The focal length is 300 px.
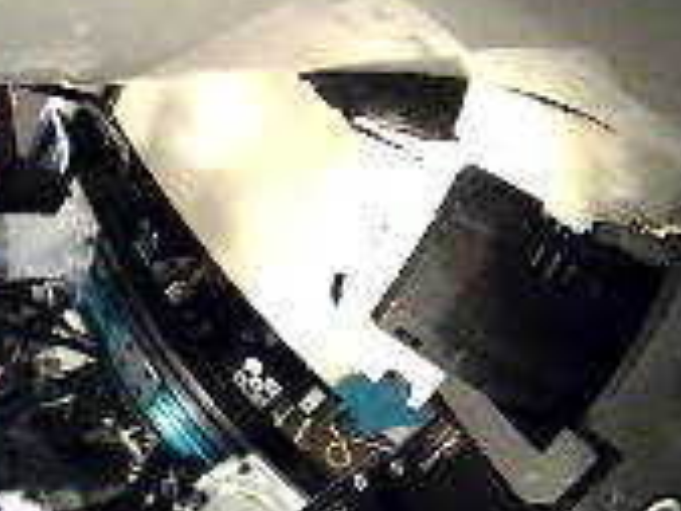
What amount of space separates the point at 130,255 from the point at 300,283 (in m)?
0.263

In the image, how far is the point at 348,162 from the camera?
10.63 inches

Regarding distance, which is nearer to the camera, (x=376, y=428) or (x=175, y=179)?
(x=376, y=428)

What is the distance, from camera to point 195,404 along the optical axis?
32.4cm

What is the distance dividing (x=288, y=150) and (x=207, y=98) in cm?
14.9

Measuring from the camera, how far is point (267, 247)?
1.034 feet

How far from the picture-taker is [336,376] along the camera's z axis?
0.304 meters

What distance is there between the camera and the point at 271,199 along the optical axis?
0.306 meters

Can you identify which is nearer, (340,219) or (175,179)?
(340,219)

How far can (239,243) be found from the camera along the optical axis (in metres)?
0.329

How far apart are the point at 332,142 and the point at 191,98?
225 millimetres

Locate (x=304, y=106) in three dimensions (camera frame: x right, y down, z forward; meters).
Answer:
(-0.036, -0.148, 0.278)

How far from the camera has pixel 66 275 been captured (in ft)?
1.240

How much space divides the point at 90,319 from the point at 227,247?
309mm

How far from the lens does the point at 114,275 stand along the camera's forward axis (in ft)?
1.190

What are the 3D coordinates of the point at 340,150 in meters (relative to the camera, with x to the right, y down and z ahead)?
(0.001, -0.096, 0.271)

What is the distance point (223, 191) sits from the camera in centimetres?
32.9

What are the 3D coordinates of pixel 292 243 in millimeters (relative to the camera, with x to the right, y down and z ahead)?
(-48, -11, 303)

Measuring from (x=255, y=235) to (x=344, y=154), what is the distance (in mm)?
128

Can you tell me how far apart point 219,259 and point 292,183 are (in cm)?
13.0
